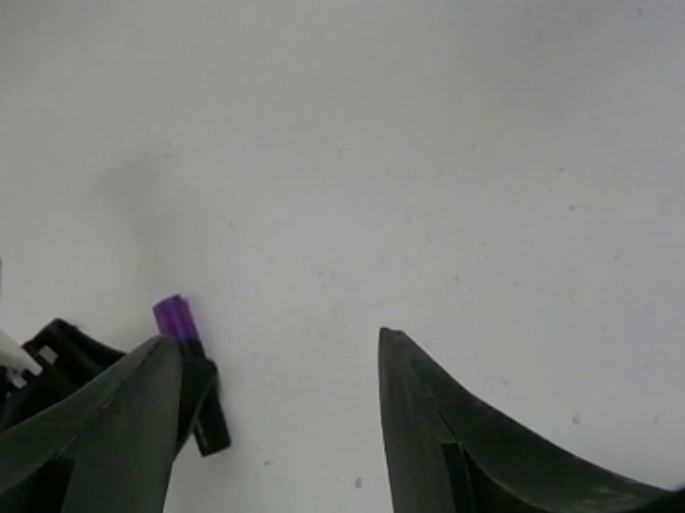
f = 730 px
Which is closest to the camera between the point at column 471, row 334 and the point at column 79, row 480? The point at column 79, row 480 sits closer.
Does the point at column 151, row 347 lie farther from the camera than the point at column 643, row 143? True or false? False.
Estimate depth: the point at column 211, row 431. Around 17.7 inches.
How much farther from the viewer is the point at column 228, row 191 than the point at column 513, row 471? Roughly 14.7 inches farther from the camera.
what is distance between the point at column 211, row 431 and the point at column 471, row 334 Straight line: 7.5 inches.
